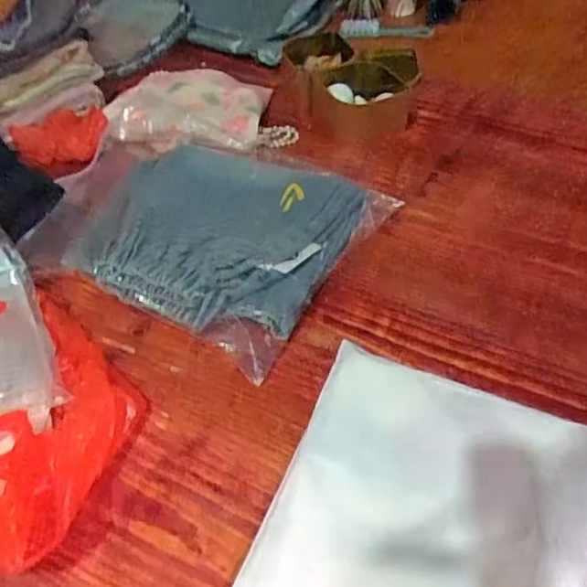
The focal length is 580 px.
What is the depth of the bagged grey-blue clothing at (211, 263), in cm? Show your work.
Edge pixels: (20, 251), (402, 203)
True size: about 42.3 cm
Apparent size = sqrt((402 - 20)^2 + (251 - 203)^2) = 385 px
Depth = focal length * true size / apparent size = 580 * 42.3 / 385 = 63.7 cm
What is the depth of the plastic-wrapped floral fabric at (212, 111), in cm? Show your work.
Edge pixels: (107, 133), (295, 128)
True size: about 25.5 cm
Apparent size = sqrt((295 - 107)^2 + (133 - 128)^2) = 188 px
Depth = focal length * true size / apparent size = 580 * 25.5 / 188 = 78.7 cm
